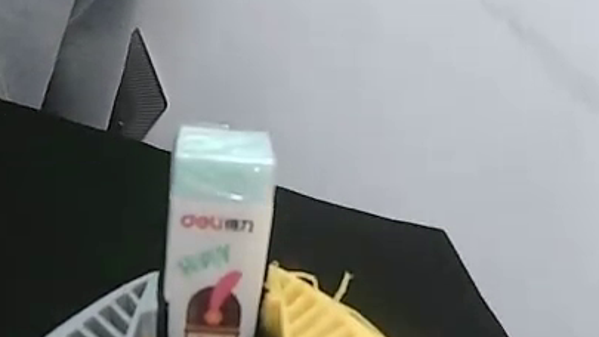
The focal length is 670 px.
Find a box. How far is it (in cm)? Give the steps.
Position in the image: (216, 278)
Edges: (162, 295), (260, 302)
Size in pixels = √((260 − 162)² + (302 − 295)²) = 98 px
Actual size ≈ 1.7 cm
Distance from the camera = focal length × actual size / size in pixels = 670 × 1.7 / 98 = 11.6 cm
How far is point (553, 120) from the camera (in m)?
0.68
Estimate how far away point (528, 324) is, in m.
0.66
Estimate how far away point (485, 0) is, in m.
0.75
